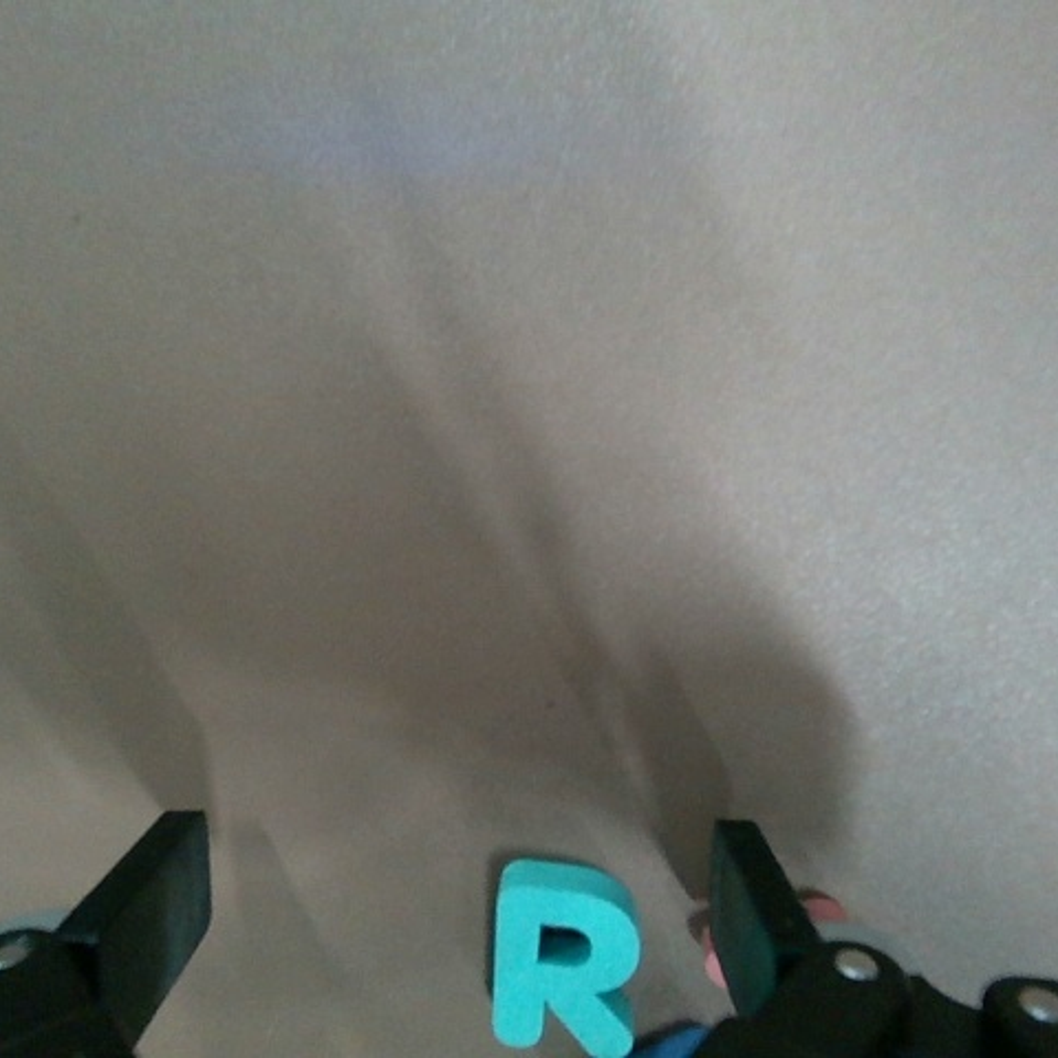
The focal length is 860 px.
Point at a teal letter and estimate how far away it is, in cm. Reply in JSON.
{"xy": [565, 920], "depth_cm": 14.9}
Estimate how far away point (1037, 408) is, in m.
0.124
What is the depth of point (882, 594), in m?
0.133
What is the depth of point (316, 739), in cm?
15.3
